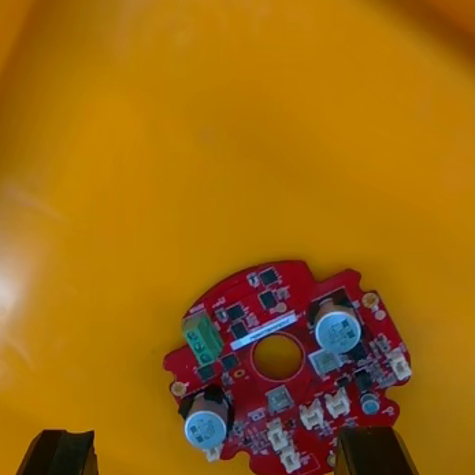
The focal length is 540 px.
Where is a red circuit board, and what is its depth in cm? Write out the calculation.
Location: (297, 296)
Opposite edges: (233, 408), (378, 296)
Span in the image = sqrt((378 - 233)^2 + (408 - 296)^2) = 183 px
True span: about 7.3 cm
Distance = focal length * true span / span in the image = 540 * 7.3 / 183 = 21.5 cm
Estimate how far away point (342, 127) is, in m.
0.189
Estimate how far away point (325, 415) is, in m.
0.211
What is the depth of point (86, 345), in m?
0.219
